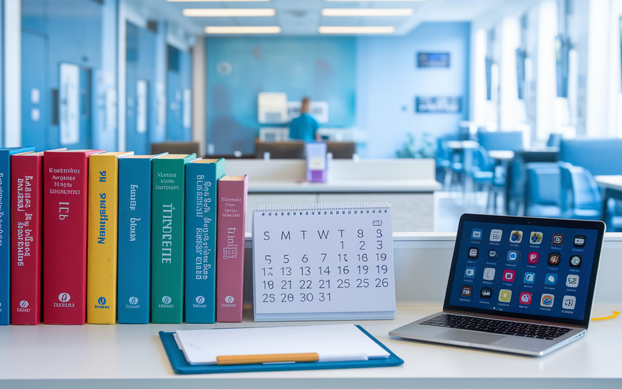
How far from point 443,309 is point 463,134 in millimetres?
12591

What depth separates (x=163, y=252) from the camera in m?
1.23

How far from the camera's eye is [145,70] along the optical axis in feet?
34.2

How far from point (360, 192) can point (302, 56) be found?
9.85 m

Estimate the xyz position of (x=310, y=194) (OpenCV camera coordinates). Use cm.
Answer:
(-1, 0, 432)

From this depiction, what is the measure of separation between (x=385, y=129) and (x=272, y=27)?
3.67m

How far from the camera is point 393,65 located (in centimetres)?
1398

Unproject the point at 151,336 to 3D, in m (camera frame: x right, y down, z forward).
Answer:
(-0.29, 0.26, 1.15)

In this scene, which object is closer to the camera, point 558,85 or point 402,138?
point 558,85

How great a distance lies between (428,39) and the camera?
14.0 metres

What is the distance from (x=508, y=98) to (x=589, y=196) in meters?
8.31

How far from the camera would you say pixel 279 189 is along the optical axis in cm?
425

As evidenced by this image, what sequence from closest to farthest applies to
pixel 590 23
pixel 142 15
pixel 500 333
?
1. pixel 500 333
2. pixel 590 23
3. pixel 142 15

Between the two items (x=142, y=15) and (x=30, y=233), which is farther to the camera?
(x=142, y=15)

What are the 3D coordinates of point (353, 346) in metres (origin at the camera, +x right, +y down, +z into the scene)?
(0.07, 0.25, 1.05)

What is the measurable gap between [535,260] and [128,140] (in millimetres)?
9151

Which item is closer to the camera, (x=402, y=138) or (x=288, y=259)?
(x=288, y=259)

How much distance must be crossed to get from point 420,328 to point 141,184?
598 millimetres

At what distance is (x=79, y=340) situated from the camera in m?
1.11

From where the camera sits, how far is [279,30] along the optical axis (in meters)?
12.6

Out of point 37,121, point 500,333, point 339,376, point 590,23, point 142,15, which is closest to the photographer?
point 339,376

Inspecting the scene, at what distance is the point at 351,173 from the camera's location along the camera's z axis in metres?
4.76

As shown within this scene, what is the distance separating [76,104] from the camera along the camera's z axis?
7489 mm
